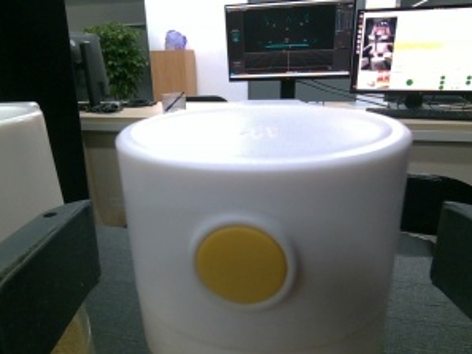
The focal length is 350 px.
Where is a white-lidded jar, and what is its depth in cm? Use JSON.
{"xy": [264, 183], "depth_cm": 4.8}
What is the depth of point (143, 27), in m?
4.385
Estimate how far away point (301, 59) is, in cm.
163.4
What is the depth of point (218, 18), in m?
4.050
